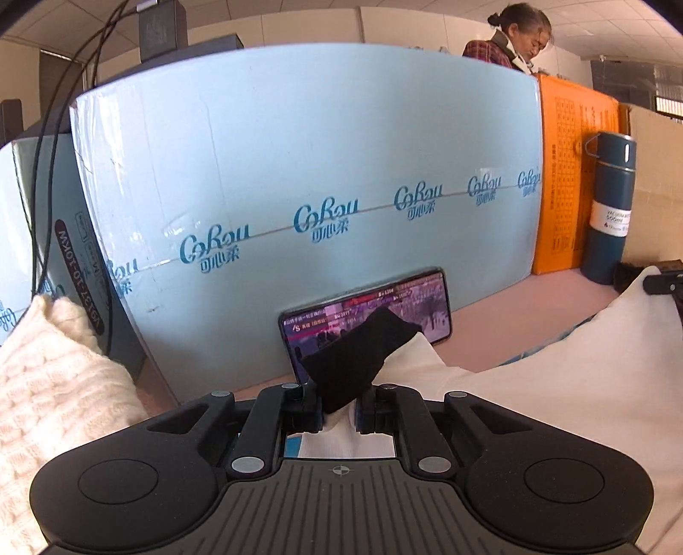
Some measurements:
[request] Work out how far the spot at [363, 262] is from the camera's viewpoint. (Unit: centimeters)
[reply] ~27.5 centimeters.
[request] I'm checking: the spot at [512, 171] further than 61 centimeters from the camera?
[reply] No.
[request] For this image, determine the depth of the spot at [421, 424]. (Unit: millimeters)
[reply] ~76 millimeters.
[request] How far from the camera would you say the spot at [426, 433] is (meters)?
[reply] ~0.071 meters.
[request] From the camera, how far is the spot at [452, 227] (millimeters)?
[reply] ~301 millimeters.
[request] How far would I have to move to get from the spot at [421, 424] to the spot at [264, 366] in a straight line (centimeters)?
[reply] ~22.5 centimeters.
